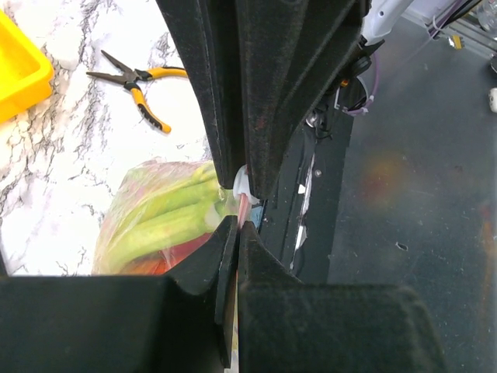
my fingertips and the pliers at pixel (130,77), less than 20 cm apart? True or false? False
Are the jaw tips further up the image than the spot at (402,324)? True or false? True
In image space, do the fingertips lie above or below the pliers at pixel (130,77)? Below
